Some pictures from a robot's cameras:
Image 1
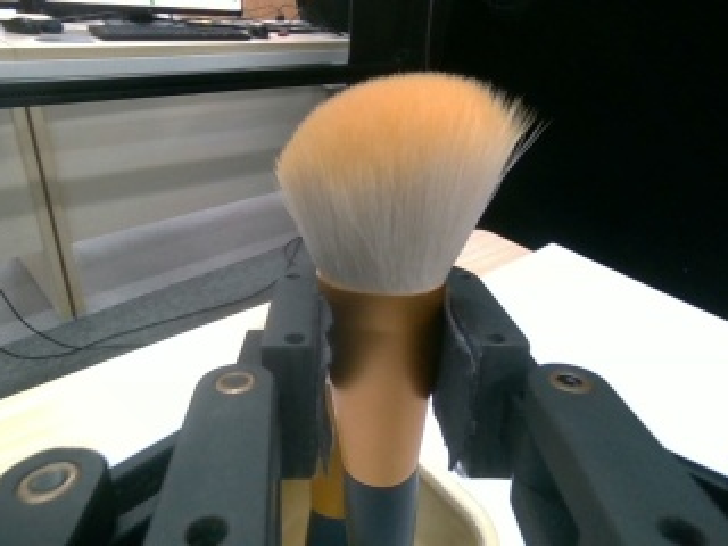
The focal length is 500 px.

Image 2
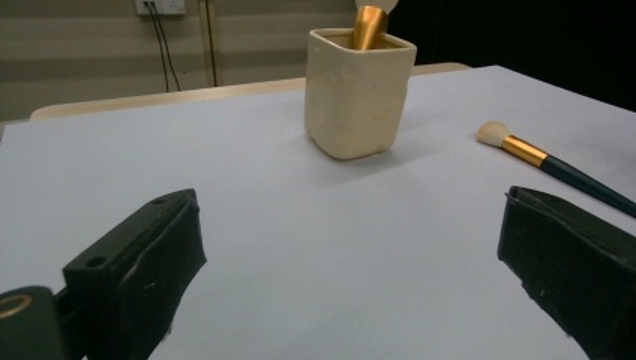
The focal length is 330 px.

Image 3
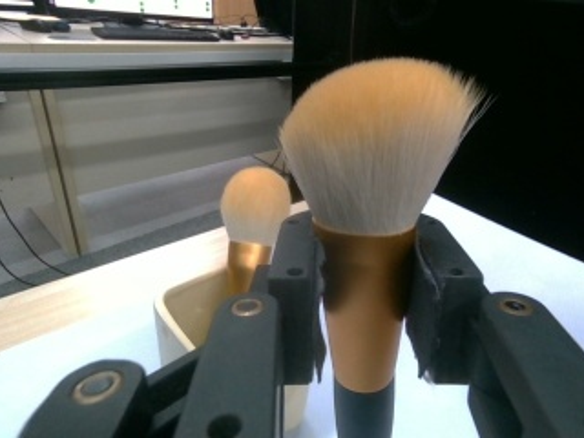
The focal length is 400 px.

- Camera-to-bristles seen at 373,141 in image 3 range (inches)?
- About 2.9 in.
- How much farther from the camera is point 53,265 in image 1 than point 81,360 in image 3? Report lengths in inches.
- 36.3 in.
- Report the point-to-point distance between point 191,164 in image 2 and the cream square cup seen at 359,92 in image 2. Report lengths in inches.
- About 6.6 in.
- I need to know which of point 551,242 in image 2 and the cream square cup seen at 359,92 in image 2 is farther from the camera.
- The cream square cup seen at 359,92 in image 2.
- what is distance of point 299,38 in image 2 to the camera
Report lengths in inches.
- About 63.1 in.
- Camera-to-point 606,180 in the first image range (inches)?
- About 43.4 in.
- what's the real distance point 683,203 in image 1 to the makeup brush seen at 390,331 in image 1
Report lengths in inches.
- About 43.9 in.
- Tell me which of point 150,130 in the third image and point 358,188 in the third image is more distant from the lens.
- Point 150,130 in the third image.
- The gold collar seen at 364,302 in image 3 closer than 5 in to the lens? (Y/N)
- Y.
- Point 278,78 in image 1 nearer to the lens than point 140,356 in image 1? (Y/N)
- N.
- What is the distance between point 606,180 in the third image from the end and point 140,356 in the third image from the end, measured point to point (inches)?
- About 40.9 in.
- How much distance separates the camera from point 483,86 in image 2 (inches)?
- About 22.0 in.
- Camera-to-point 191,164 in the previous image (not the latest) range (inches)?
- About 12.0 in.
